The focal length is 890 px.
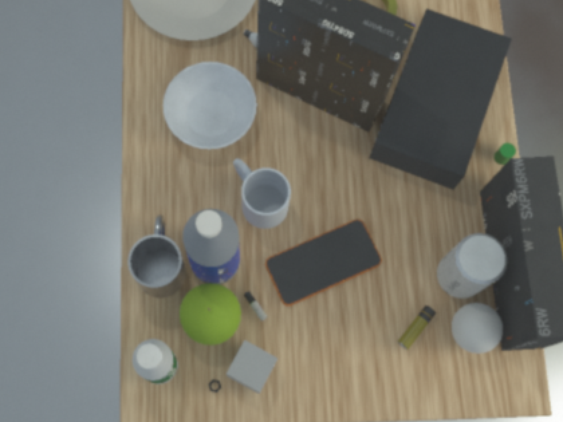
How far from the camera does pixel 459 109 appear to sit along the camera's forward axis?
124.8 cm

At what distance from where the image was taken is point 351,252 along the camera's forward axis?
125.3 cm

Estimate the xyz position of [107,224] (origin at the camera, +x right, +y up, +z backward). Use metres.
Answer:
(-0.426, -0.033, -2.161)

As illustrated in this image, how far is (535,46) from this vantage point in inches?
91.53

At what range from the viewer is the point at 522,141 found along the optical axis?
2.26 meters

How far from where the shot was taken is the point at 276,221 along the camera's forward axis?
1242 millimetres

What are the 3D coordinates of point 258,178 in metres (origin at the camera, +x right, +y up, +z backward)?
(-0.033, 0.045, -1.238)

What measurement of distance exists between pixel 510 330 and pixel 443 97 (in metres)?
0.33

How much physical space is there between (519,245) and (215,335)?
1.326 feet

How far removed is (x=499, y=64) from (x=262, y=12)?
0.37 metres

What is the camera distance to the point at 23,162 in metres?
2.19

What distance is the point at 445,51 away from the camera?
1270mm

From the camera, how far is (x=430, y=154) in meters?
1.23

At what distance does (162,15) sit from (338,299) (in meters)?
0.50

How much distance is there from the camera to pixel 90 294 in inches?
83.35

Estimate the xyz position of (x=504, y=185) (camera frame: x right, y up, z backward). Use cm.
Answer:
(29.1, 3.4, -117.1)
